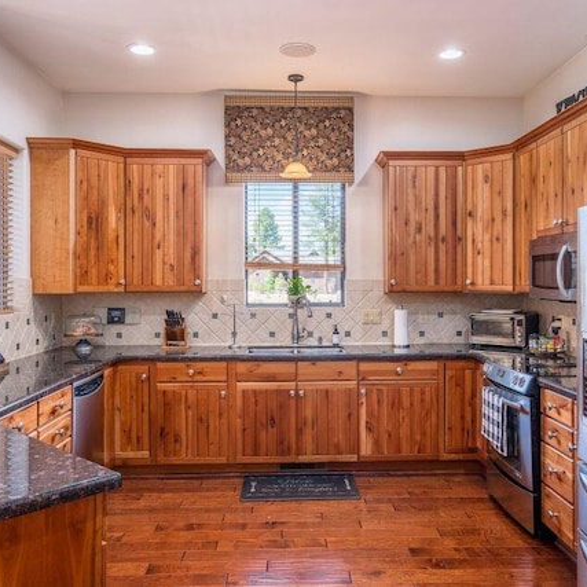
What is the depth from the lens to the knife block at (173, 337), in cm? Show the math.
Edge pixels: (161, 337), (188, 337)
Real size across the view ~ 21.7 cm
Size in the image = 188 - 161 = 27 px
Focal length ~ 530 px
Depth = focal length * real size / size in the image = 530 * 21.7 / 27 = 426.0 cm
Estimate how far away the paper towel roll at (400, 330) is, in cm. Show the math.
Edge pixels: (401, 307), (401, 348)
Real size across the view ~ 33.3 cm
Size in the image = 348 - 307 = 41 px
Depth = focal length * real size / size in the image = 530 * 33.3 / 41 = 430.5 cm
